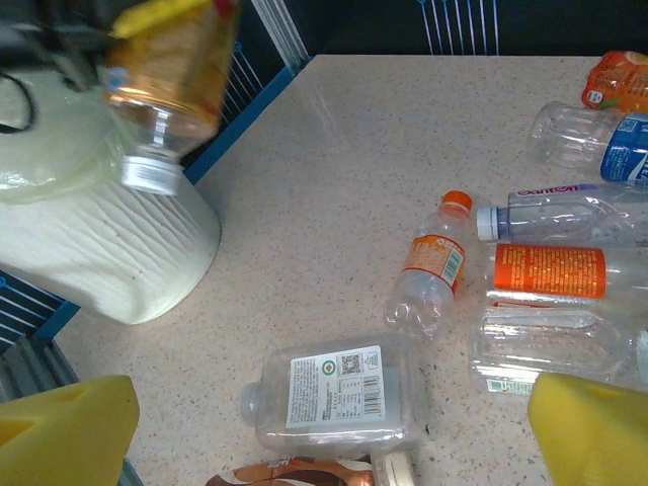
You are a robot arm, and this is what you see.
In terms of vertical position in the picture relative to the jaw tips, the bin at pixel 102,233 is further up.
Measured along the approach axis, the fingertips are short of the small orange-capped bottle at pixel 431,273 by 229 mm.
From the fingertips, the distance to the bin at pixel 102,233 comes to 409 mm.
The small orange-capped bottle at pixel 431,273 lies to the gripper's right.
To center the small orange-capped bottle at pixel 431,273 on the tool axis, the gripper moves 89 mm right and 100 mm down.
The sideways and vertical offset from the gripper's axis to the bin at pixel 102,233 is 241 mm left and 101 mm down.
